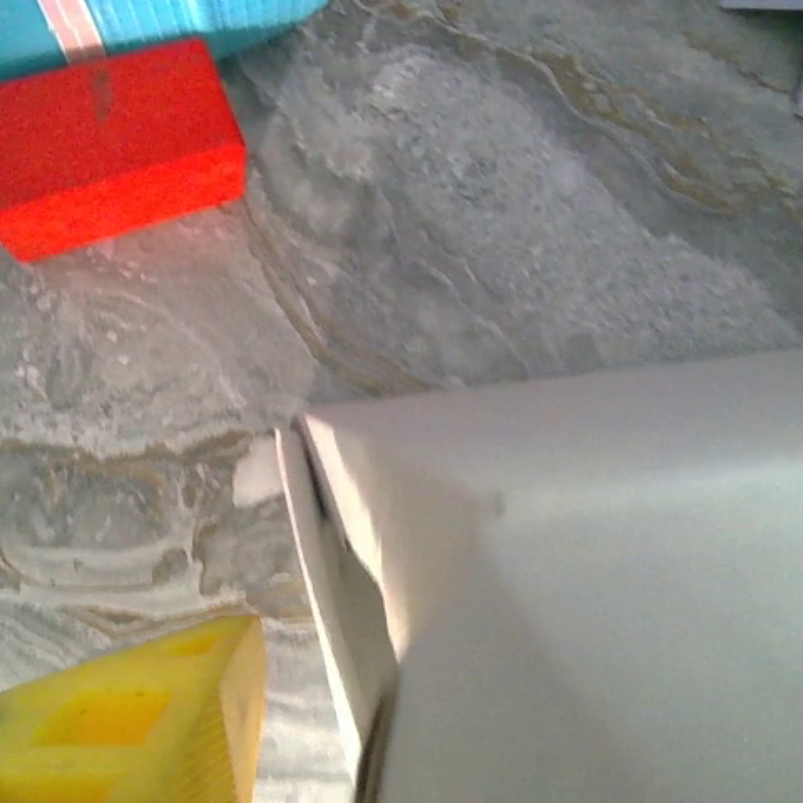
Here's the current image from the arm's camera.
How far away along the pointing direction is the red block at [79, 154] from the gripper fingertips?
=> I'd say 0.082 meters.
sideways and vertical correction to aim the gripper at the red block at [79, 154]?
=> Move the gripper 0.065 meters to the left and 0.059 meters up.
